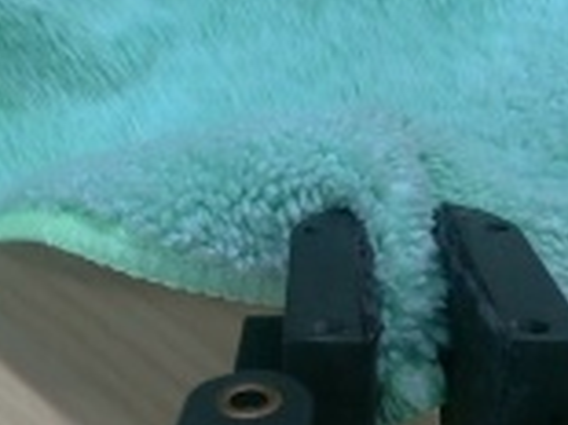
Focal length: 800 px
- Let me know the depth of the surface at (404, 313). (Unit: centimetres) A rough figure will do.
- 9 cm
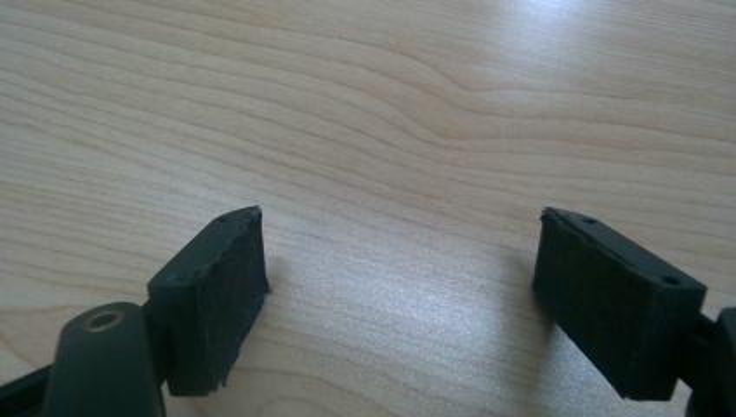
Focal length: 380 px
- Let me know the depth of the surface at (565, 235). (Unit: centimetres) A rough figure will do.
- 8 cm
